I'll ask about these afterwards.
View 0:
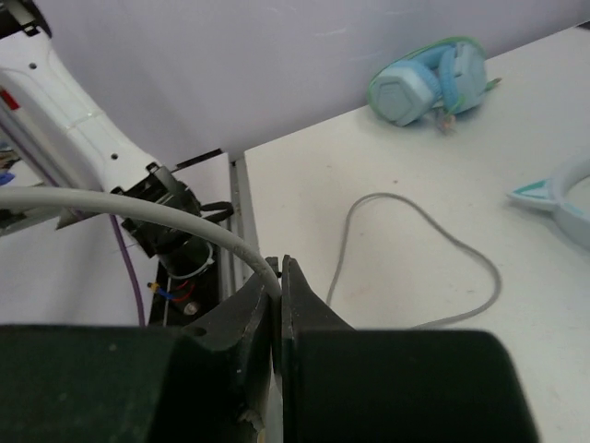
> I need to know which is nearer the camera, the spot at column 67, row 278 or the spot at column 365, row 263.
spot at column 365, row 263
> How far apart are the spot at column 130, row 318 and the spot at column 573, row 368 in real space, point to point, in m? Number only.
0.473
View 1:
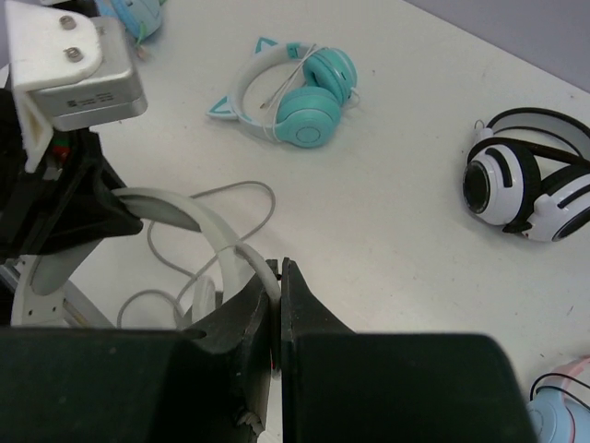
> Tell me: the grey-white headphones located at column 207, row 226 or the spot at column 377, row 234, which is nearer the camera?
grey-white headphones located at column 207, row 226
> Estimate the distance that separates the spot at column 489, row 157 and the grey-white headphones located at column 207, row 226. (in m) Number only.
0.361
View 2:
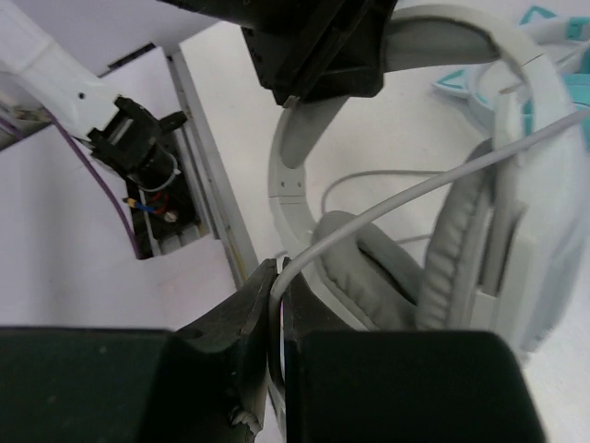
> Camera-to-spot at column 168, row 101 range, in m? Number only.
0.607
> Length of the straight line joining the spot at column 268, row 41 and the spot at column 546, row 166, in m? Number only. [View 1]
0.436
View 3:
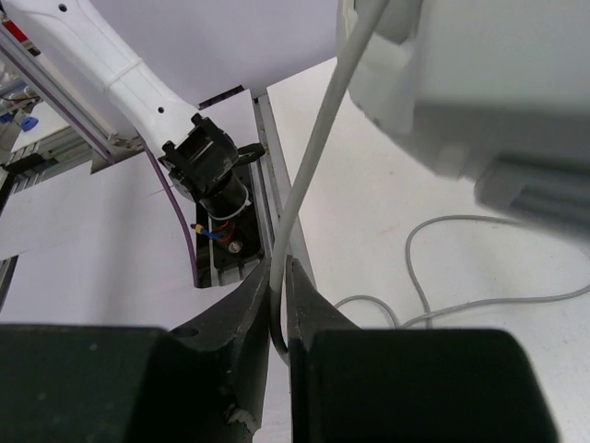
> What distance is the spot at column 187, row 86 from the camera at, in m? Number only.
0.702
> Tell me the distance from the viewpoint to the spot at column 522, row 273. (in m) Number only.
0.346
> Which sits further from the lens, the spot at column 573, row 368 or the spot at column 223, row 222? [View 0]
spot at column 223, row 222
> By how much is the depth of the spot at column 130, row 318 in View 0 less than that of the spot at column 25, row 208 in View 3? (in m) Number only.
0.299
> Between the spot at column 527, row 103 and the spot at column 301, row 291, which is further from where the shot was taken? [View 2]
spot at column 527, row 103
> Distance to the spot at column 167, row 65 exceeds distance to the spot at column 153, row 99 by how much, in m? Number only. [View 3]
0.277
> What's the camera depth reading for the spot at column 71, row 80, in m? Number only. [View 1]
0.144
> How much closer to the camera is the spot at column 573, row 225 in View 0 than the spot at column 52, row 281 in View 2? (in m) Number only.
0.188
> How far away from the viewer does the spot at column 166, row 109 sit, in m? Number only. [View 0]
0.663
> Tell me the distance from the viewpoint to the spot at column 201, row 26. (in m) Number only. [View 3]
0.624
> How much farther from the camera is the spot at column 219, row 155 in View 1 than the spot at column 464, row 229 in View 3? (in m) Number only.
0.140
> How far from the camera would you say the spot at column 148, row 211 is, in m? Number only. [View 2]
0.503
